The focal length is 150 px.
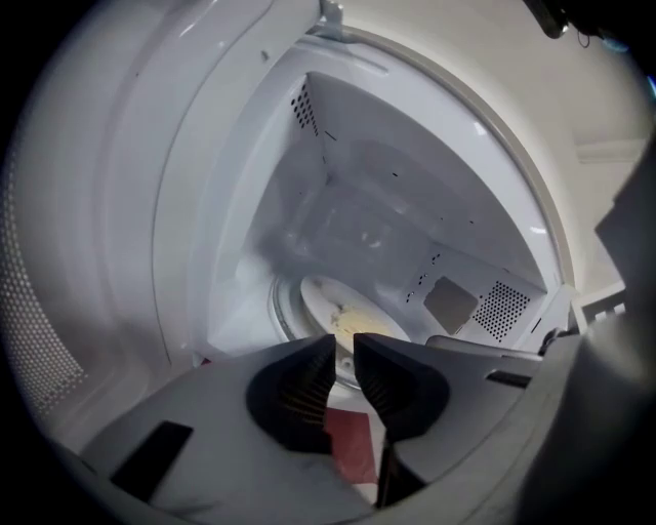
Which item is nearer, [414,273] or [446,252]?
[446,252]

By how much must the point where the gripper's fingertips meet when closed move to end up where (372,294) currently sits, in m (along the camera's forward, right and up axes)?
(0.224, 0.076, -0.028)

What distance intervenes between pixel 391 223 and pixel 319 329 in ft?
0.857

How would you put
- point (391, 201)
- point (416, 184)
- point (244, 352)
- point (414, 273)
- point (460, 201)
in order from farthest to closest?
point (414, 273) > point (391, 201) > point (416, 184) > point (460, 201) > point (244, 352)

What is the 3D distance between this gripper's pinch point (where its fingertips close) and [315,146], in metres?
0.153

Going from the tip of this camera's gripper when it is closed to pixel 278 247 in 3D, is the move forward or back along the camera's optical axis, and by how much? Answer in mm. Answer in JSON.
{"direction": "forward", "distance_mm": 127}

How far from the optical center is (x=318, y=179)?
225 millimetres

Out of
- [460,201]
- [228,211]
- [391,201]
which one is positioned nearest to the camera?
[228,211]

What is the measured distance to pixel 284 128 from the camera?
0.065 metres

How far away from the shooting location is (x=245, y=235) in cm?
9.3

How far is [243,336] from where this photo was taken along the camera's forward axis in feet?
0.362

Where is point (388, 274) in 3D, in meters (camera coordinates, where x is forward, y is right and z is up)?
(0.348, 0.126, -0.037)

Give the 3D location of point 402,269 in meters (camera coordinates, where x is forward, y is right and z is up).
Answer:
(0.344, 0.157, -0.025)

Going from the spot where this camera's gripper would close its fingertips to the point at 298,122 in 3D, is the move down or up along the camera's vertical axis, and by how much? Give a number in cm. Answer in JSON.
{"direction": "up", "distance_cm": 13.1}

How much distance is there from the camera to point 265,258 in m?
0.195

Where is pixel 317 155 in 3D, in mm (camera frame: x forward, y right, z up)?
(137, -18, 103)

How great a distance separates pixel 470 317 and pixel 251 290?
29.0cm

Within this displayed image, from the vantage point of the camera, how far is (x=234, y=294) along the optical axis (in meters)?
0.115

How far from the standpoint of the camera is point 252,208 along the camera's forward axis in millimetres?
86

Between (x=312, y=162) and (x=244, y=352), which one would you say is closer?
(x=244, y=352)

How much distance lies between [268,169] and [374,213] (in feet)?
0.870

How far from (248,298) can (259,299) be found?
13 mm

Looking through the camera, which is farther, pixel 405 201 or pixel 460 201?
pixel 405 201

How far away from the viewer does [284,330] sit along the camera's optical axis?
0.447ft

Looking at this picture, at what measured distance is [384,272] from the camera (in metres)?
0.347

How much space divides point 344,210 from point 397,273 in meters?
0.187

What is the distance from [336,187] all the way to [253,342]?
0.285 meters
